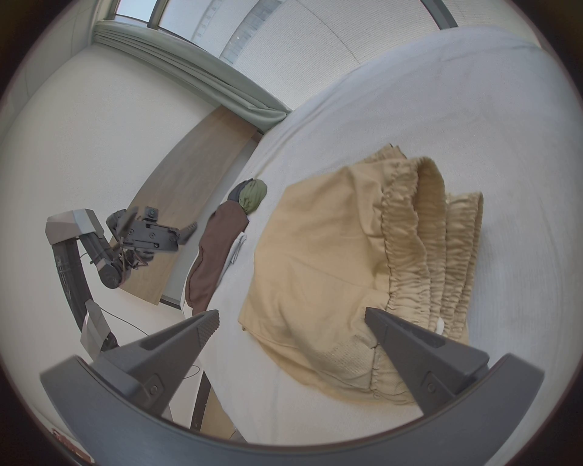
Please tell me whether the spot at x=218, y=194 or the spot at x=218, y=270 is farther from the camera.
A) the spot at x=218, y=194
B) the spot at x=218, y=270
A)
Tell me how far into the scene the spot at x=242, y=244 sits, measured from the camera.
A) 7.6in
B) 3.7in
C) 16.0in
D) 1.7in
C)
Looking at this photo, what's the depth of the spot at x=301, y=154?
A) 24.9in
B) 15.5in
B)
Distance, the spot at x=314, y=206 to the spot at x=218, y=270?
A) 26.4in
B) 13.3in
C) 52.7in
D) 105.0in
B)
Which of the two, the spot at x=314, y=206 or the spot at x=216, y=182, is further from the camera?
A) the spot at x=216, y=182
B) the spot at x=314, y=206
A)
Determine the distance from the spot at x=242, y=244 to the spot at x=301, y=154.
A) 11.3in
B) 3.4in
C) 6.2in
A)
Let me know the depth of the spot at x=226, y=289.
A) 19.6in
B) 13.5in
B)
